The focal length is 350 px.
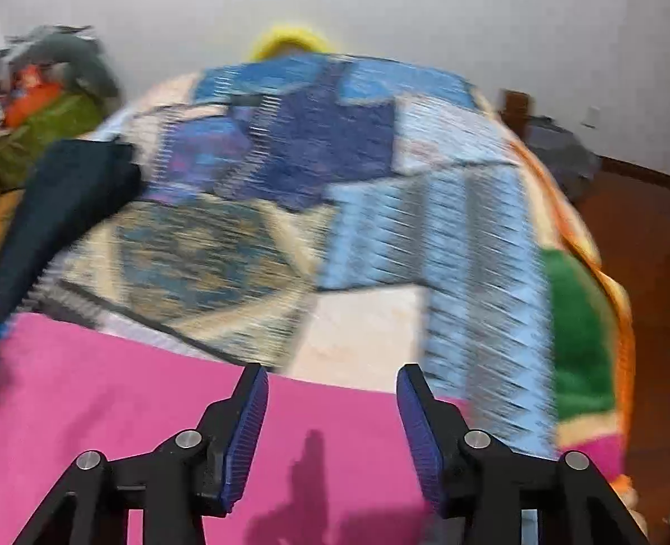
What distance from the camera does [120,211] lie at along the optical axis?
384 mm

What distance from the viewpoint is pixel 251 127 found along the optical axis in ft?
1.66

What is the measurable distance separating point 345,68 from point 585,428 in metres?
0.62

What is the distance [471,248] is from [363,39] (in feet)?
3.91

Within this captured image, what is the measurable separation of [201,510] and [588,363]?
23.8cm

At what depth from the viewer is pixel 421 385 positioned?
0.328 feet

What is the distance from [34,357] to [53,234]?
0.15 metres

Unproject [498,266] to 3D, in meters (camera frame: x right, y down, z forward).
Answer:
(0.125, -0.006, 0.244)

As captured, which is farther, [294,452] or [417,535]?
[294,452]

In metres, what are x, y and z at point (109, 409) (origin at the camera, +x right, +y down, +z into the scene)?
(-0.154, 0.092, 0.186)

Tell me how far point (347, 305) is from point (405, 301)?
4.6 cm

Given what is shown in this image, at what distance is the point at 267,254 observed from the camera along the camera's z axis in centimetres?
33.5

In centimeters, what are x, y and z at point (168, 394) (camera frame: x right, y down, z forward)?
(-11.2, 8.1, 20.2)

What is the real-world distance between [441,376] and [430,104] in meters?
0.36

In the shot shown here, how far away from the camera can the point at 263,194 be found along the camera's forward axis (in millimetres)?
406

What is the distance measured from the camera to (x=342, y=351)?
239 mm

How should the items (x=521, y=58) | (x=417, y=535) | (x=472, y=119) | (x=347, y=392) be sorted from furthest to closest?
(x=521, y=58)
(x=472, y=119)
(x=347, y=392)
(x=417, y=535)

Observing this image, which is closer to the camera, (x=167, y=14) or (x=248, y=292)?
(x=248, y=292)

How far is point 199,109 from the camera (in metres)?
0.55

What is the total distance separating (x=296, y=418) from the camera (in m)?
0.19

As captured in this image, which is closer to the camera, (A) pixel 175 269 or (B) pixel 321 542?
(B) pixel 321 542

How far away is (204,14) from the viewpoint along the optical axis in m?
1.03

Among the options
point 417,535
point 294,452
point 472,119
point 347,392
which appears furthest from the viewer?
point 472,119
